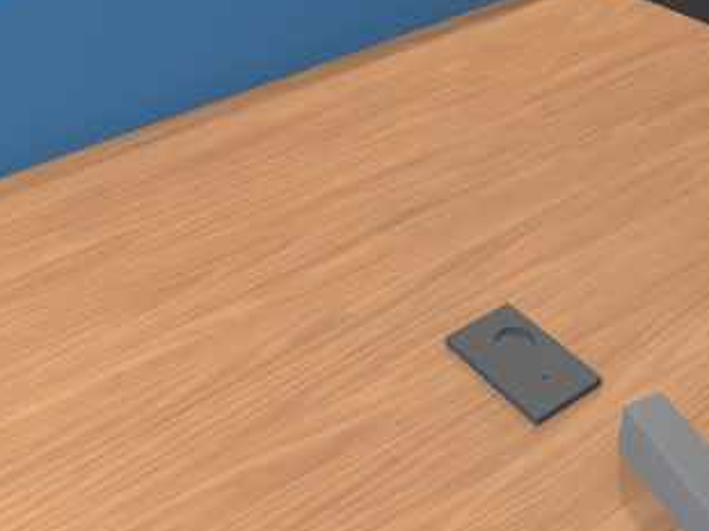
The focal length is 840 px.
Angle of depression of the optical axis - 39 degrees
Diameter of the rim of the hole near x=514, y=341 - 3 cm
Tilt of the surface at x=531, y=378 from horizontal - 1 degree
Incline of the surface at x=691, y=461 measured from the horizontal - 0 degrees
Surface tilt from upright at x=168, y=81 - 0 degrees
